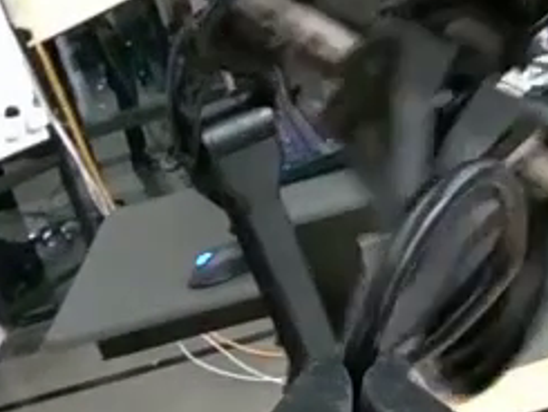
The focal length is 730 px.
(1) Along the viewing direction, how far away is the point at (316, 184)?
Solution: 101 centimetres
(2) What's the z-distance of the point at (61, 21) from the camera?
Solution: 317 centimetres
(3) Depth estimate for the point at (182, 330), please.
Solution: 94 centimetres
(4) How far does the point at (251, 350) lie from the point of view of this shot?
Solution: 271 centimetres
(5) What's the camera's distance to the point at (209, 213)?
Solution: 127 centimetres
(6) Range to the point at (414, 390)?
Solution: 9 centimetres
(7) What is the distance between the camera and the point at (36, 66)?
Solution: 307 centimetres
